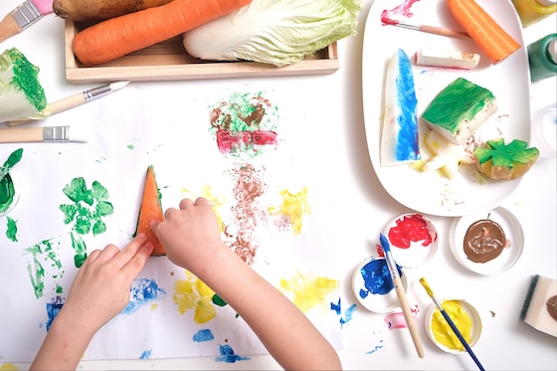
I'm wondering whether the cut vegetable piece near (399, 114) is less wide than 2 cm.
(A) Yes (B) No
(B) No
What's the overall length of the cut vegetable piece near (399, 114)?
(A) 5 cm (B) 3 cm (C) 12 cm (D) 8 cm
(C) 12 cm
